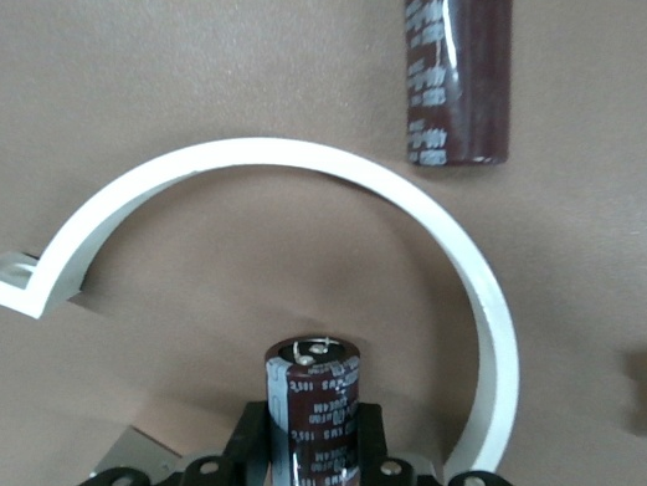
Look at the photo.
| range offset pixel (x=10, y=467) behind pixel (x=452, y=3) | 2.3 inches |
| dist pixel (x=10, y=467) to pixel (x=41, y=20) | 6.5 inches |
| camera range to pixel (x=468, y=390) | 6.8 inches |
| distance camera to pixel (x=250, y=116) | 6.3 inches |
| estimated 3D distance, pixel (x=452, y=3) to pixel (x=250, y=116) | 2.8 inches |
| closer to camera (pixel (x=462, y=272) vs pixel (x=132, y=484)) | Pixel (x=132, y=484) |
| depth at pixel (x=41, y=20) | 6.2 inches |
